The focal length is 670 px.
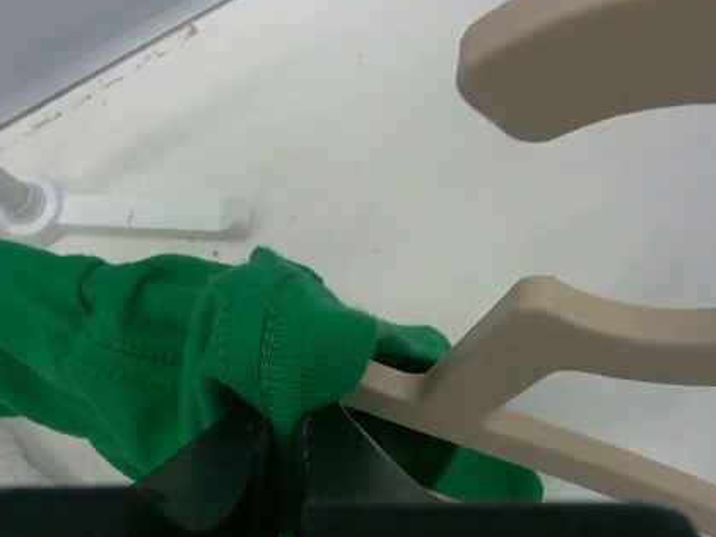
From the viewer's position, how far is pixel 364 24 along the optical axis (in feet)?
2.018

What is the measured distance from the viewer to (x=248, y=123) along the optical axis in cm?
58.7

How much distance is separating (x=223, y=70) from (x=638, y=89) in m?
0.584

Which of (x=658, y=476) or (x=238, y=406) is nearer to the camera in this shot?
(x=238, y=406)

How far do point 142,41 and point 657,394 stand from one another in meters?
0.538

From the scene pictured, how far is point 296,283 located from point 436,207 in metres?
0.451

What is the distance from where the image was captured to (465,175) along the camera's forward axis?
1.881 feet

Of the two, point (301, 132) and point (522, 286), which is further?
point (301, 132)

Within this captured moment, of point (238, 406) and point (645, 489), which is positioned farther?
point (645, 489)

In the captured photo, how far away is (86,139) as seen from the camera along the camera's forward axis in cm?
58.4

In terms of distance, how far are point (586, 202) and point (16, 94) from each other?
0.518 meters

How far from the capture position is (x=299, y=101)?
0.593 meters

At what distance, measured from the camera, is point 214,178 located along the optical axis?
0.573 meters

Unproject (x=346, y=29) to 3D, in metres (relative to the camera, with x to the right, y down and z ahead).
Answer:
(-0.012, -0.217, 0.613)

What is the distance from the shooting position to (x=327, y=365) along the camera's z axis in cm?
12.1

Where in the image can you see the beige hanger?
(590, 346)

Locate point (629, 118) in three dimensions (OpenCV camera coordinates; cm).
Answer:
(23.4, -12.9, 58.8)

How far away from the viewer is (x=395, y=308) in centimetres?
54.1
